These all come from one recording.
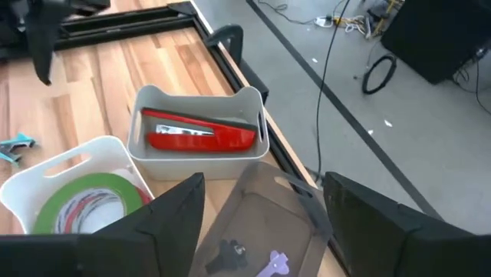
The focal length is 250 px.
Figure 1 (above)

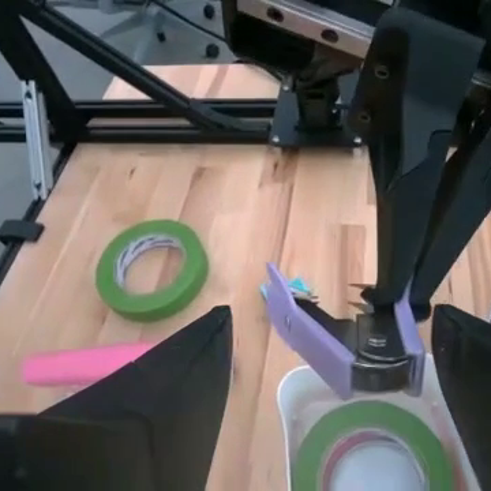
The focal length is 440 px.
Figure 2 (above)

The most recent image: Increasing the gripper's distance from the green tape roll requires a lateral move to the right.
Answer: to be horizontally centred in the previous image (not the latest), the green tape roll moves right.
